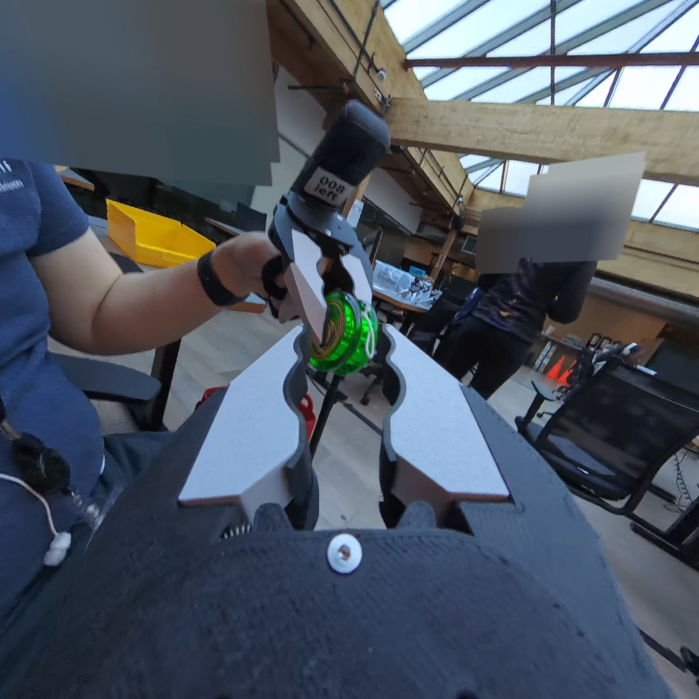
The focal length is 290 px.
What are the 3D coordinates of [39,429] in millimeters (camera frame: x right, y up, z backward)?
(-242, -62, -229)

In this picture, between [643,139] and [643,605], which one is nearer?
[643,605]

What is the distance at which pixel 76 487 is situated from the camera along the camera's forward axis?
252 mm

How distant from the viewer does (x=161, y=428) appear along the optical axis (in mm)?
1223

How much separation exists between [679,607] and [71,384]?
2593 mm

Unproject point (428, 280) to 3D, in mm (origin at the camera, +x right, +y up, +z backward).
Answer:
(745, 653, -2761)

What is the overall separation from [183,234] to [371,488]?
4.419 feet

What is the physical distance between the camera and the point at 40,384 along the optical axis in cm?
25.2

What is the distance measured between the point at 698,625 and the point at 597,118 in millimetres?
4465

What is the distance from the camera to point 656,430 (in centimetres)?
126.9

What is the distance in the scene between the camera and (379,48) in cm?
415.7

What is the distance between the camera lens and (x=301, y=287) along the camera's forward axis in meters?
0.20

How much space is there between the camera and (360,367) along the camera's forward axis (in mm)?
196

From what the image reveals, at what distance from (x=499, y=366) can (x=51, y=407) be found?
1679 mm

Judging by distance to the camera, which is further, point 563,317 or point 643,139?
point 643,139

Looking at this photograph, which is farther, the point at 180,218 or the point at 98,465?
the point at 180,218

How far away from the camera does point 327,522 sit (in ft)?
3.79

